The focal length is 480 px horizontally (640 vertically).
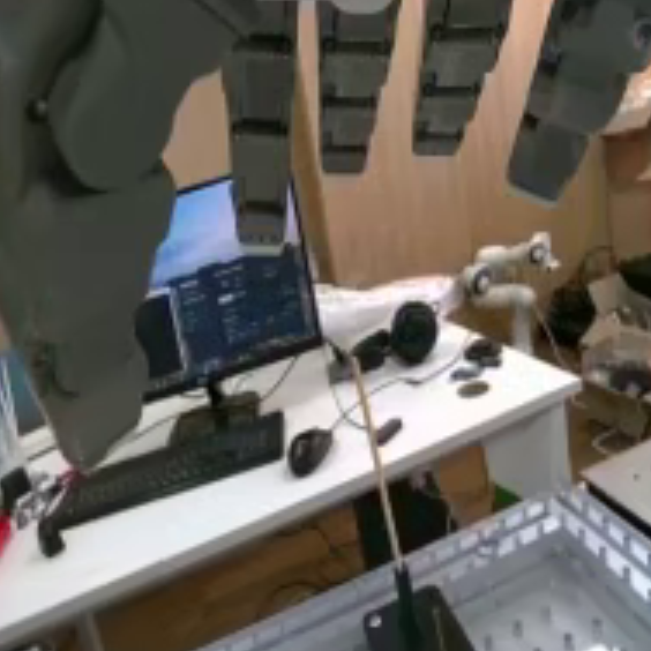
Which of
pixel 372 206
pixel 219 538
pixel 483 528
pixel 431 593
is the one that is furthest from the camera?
pixel 372 206

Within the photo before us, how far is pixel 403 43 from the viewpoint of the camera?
256.0 cm

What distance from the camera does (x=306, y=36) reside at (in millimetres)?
2539

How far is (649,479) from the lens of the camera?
0.453 metres

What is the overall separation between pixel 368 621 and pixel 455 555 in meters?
0.103

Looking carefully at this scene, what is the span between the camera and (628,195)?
2.963 metres

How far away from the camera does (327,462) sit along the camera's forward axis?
0.798 metres

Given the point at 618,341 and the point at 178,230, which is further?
the point at 618,341

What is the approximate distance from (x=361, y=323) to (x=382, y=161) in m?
1.595

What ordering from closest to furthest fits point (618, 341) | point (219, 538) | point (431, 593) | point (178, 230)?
point (431, 593)
point (219, 538)
point (178, 230)
point (618, 341)

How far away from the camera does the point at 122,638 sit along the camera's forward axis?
1734mm

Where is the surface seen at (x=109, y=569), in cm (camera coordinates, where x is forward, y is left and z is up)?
(69.8, 31.9, -27.2)

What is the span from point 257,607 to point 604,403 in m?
1.598

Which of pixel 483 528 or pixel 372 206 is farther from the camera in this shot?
pixel 372 206

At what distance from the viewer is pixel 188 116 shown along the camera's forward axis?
255.8 cm

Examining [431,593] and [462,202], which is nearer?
[431,593]

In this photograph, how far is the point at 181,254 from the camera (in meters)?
1.037

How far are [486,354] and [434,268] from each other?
179.7 centimetres

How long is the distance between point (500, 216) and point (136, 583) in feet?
8.764

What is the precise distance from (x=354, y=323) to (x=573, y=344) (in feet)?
7.401

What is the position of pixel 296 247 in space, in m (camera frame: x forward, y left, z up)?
(1.042, 0.064, 0.128)

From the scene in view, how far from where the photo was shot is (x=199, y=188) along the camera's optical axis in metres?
1.039

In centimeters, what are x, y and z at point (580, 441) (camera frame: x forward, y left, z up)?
(207.1, -113.1, -38.9)
